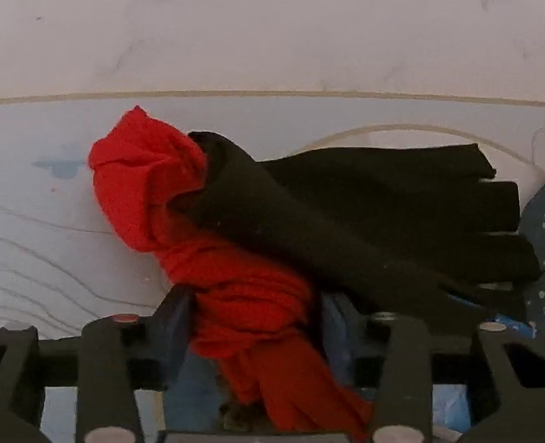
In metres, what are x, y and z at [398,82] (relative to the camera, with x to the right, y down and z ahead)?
(0.071, -0.077, 0.260)

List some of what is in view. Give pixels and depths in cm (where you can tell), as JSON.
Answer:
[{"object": "black fingerless glove", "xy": [378, 219], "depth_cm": 21.9}, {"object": "red garment", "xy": [239, 297]}]

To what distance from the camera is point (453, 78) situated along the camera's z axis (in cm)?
26.8

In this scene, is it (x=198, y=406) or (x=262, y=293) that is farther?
(x=198, y=406)

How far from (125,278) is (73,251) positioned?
27 millimetres

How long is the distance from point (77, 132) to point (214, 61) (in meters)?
0.082

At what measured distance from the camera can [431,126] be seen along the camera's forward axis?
0.250m

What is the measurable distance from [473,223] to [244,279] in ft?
0.442

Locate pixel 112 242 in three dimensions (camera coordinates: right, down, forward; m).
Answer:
(-0.069, 0.010, 0.205)

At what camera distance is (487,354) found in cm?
8.3

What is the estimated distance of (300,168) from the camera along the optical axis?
22.3 cm

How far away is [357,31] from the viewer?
0.898ft

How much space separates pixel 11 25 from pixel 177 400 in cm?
23.5

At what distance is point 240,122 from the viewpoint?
23.7 cm

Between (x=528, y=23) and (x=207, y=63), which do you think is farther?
(x=528, y=23)

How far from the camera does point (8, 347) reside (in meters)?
0.083

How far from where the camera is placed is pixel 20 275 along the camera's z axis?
0.635 feet

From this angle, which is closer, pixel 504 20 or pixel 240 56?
pixel 240 56
